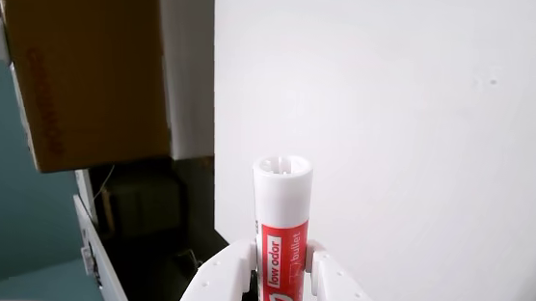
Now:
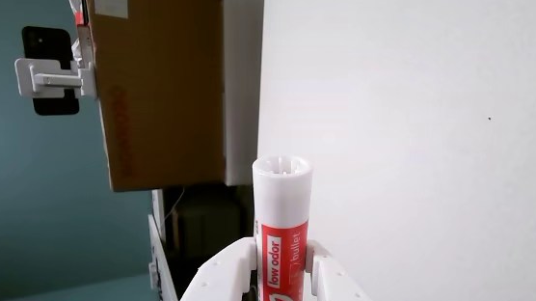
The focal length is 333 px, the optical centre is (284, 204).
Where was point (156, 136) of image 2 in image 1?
[87, 106]
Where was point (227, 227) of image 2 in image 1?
[166, 204]
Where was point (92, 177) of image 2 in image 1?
[1, 157]
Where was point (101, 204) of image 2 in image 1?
[16, 186]
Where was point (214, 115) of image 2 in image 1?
[153, 81]
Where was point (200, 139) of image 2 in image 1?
[138, 109]
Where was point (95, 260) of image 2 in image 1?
[17, 250]
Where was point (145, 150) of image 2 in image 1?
[74, 124]
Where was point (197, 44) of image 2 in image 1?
out of view
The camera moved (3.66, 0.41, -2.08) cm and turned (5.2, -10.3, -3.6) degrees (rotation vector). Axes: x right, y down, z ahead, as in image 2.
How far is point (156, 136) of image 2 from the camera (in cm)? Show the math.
In image 1: (87, 106)
Lens distortion: small
Corrected for the turn = (87, 106) rotated by (-5.2, 10.3, 3.6) degrees = (169, 135)
Shift in x = 169 − 156 = 13 px
Pixels from centre = 169 − 284 = -115 px
Depth = (focal length × move right − pixels from centre × move ahead) / shift = (333 × 3.66 − (-115) × (-2.08)) / 13 = (1218.78 − 239.2) / 13 = 979.58 / 13 = 75.4 cm
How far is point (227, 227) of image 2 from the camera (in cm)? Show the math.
In image 1: (166, 204)
Lens distortion: small
Corrected for the turn = (166, 204) rotated by (-5.2, 10.3, 3.6) degrees = (229, 228)
Shift in x = 229 − 227 = 2 px, too small to triangulate
Depth ≈ 358.8 cm
